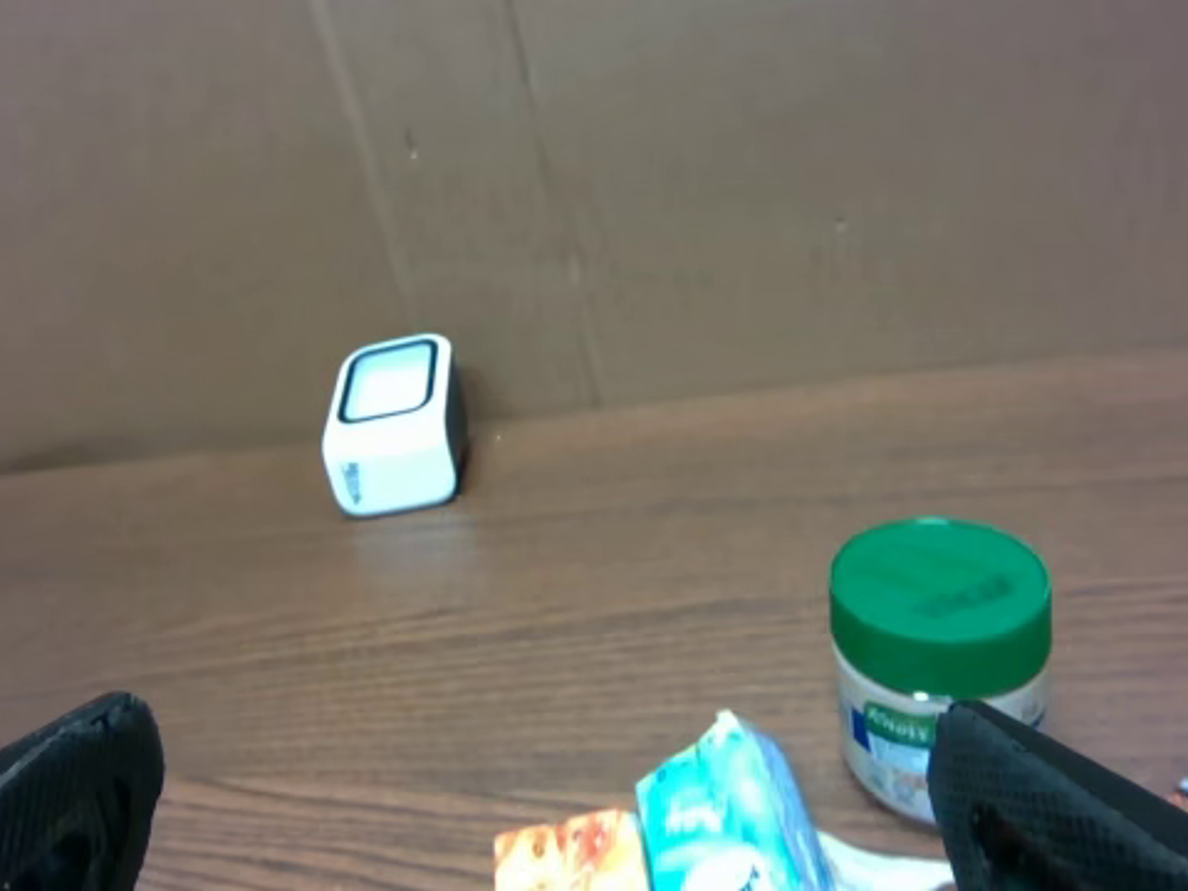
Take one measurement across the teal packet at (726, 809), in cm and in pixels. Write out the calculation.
Actual size ≈ 5.0 cm
Endpoints: (641, 825), (797, 797)
Size in the image = √((797 - 641)² + (825 - 797)²) = 158 px
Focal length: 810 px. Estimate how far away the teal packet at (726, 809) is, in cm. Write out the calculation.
Distance = focal length · actual size / size in the image = 810 · 5.0 / 158 = 25.6 cm
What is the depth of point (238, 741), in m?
0.385
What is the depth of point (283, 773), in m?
0.359
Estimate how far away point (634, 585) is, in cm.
42.2
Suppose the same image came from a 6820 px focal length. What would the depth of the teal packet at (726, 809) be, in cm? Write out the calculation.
Distance = focal length · actual size / size in the image = 6820 · 5.0 / 158 = 215.8 cm
